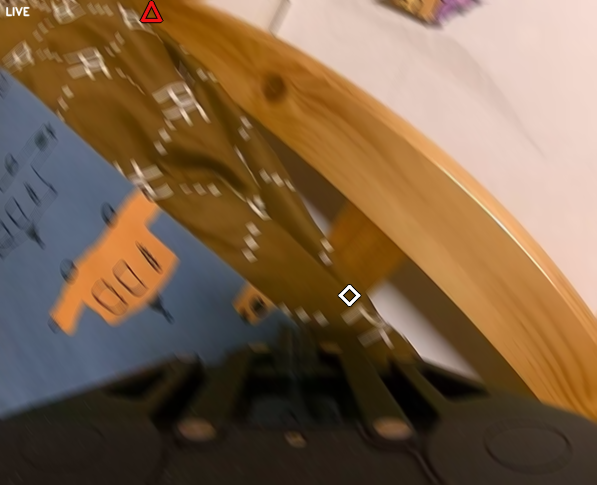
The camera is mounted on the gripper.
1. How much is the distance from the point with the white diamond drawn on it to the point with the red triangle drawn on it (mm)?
310 mm
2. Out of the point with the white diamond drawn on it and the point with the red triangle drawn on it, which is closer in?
The point with the white diamond drawn on it
